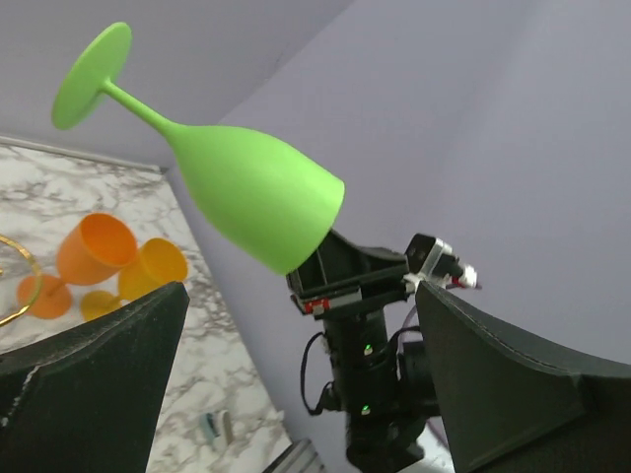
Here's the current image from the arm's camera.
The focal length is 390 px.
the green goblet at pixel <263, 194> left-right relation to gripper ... left
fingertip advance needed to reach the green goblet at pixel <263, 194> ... 0.10 m
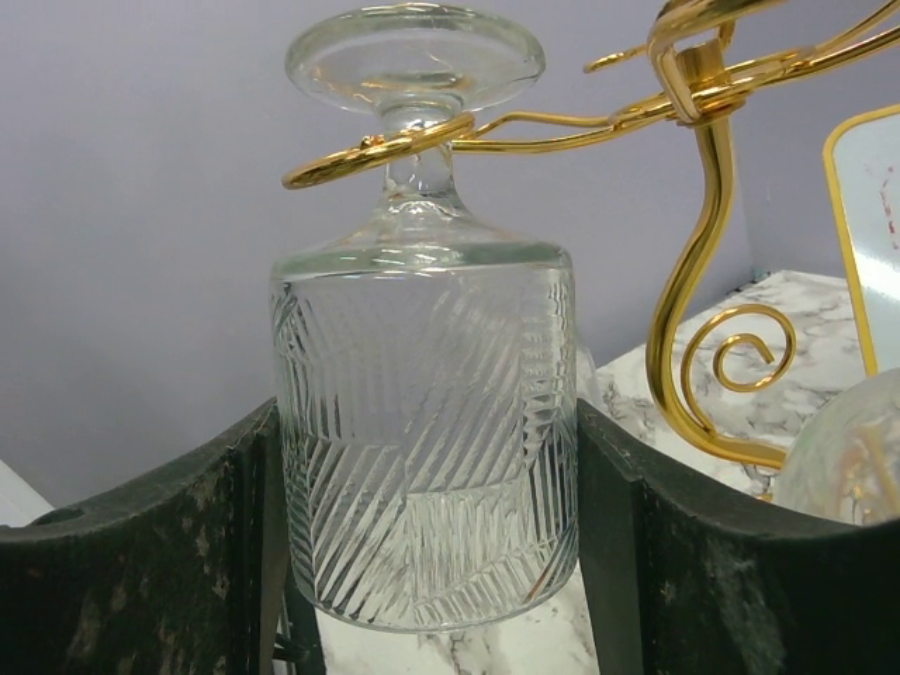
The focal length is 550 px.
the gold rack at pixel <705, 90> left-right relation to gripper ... right
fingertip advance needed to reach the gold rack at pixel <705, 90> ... 0.07 m
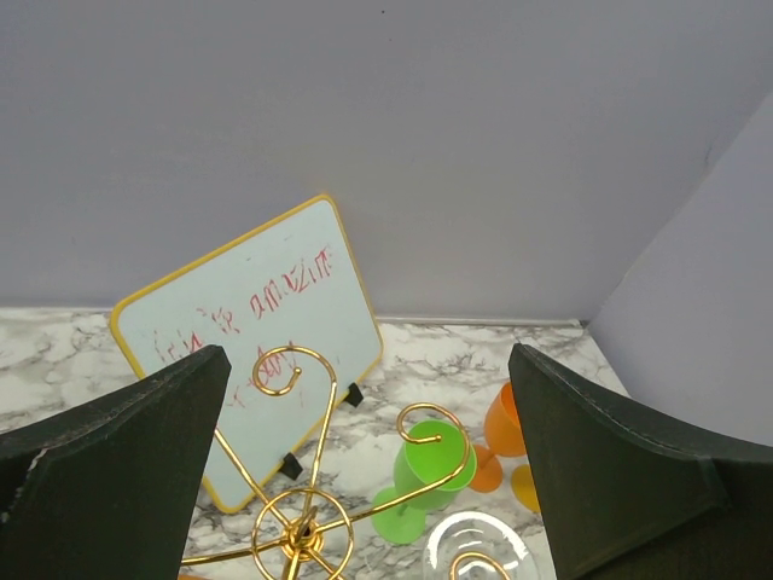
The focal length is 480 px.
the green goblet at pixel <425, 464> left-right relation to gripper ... right
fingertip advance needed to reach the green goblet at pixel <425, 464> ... 0.12 m
